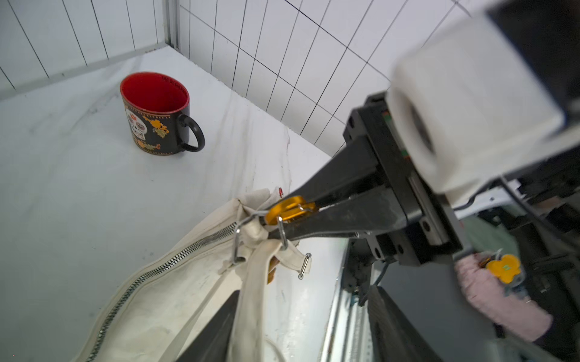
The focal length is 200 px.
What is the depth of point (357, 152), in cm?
12.0
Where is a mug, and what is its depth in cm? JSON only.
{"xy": [156, 97], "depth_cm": 39.0}
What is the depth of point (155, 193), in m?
0.375
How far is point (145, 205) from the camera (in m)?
0.358
